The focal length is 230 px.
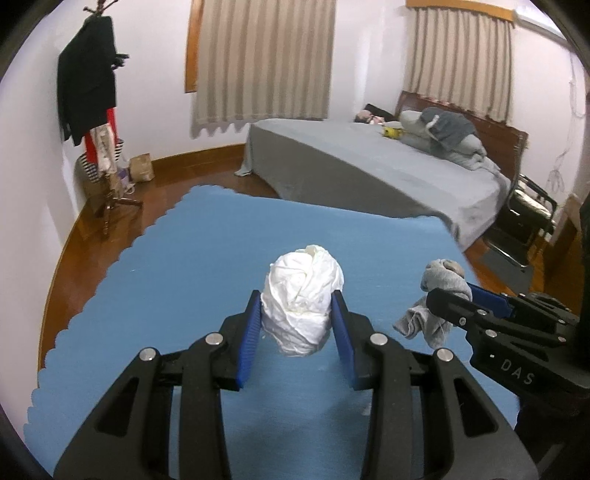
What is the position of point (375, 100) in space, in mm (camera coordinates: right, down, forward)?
(1154, -2084, 2733)

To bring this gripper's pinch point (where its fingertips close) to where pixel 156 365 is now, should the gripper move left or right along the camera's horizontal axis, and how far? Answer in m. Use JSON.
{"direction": "left", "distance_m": 0.048}

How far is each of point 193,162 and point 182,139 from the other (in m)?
0.283

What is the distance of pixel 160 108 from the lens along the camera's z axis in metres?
1.561

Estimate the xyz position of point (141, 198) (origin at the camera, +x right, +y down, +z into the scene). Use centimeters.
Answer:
(-127.5, -35.7, 151.9)

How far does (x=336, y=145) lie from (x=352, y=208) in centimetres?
37.0

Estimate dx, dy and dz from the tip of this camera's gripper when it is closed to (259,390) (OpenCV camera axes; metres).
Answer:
(-0.034, 0.101, 0.044)

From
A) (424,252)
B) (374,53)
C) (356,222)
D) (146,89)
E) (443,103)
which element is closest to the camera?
(424,252)

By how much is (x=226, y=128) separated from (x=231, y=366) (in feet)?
7.948

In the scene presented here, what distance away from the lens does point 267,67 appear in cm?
179.2

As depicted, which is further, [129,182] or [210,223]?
[129,182]

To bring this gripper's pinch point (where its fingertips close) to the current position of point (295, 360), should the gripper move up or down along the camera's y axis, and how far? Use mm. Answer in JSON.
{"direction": "down", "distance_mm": 82}

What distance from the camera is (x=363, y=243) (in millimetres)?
361

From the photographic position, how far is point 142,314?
8.75 inches

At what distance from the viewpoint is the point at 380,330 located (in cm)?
23.3

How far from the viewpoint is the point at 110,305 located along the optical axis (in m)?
0.220

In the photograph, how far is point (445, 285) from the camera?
0.452ft

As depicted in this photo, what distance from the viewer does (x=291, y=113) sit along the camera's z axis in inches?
89.26

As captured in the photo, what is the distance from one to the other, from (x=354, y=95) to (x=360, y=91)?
11.4 centimetres

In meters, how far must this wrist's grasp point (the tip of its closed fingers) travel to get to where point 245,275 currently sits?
0.175

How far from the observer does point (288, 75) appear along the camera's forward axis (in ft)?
6.414

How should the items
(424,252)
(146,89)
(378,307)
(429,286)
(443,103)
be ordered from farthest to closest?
(443,103), (146,89), (424,252), (378,307), (429,286)

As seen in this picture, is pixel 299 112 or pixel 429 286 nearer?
pixel 429 286

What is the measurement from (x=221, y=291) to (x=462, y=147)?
181.0 cm

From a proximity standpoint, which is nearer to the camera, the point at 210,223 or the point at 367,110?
the point at 210,223

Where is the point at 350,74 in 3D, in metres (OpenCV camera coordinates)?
(0.702, -2.228, 2.357)

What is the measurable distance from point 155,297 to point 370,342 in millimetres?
274
